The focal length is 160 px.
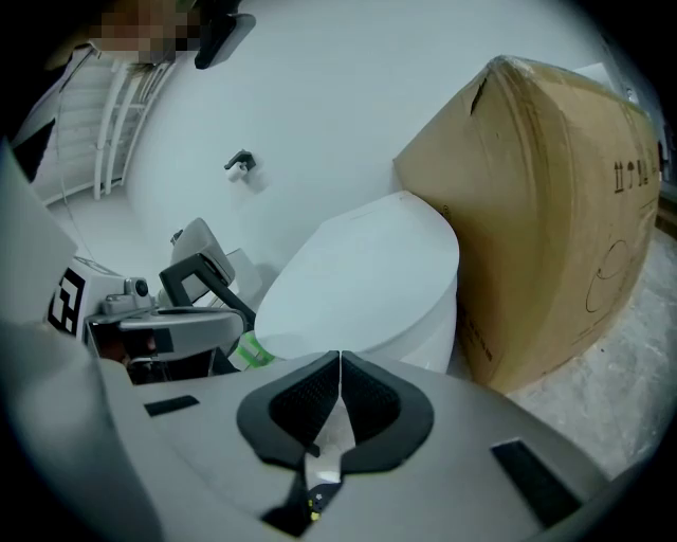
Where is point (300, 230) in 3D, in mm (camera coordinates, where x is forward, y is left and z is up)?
(989, 252, 273)

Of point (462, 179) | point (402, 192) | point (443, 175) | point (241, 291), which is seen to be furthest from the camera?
point (241, 291)

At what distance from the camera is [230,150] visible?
768 mm

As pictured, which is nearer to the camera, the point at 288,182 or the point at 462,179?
the point at 462,179

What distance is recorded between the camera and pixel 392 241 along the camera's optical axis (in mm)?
251

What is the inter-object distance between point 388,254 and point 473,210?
0.521ft

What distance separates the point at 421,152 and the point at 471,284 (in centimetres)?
32.4

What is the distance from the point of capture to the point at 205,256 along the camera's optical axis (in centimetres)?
30.9

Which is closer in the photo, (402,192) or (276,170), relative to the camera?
(402,192)

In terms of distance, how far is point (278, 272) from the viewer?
1.199m

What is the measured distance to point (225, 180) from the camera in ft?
2.872

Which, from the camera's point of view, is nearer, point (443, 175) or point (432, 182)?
point (443, 175)

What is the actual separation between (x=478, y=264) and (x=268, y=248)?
1.175m

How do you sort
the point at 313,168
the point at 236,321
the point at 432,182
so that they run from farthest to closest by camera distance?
1. the point at 313,168
2. the point at 432,182
3. the point at 236,321

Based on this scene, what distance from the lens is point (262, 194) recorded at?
90.1 cm

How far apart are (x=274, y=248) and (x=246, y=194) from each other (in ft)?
1.376

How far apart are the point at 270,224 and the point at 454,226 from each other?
1036 millimetres

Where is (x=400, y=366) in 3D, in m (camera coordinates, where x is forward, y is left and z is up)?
(0.077, -0.033, -0.051)

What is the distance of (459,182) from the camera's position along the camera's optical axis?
0.206 m

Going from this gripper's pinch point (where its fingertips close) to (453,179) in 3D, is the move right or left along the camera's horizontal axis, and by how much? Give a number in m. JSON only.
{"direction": "right", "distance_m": 0.205}

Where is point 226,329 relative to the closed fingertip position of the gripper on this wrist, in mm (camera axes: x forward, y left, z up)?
(12, 92, 3)

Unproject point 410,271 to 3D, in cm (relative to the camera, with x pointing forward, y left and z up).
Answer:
(16.7, -7.8, 0.1)

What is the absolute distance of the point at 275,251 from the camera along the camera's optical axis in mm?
1105

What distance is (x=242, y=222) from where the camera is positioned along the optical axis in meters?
1.026

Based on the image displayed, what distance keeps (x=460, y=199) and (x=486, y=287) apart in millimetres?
160

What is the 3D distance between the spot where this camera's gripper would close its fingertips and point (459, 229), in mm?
319

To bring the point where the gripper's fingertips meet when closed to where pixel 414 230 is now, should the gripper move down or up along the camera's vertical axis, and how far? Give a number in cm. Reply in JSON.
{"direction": "up", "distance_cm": 12.5}
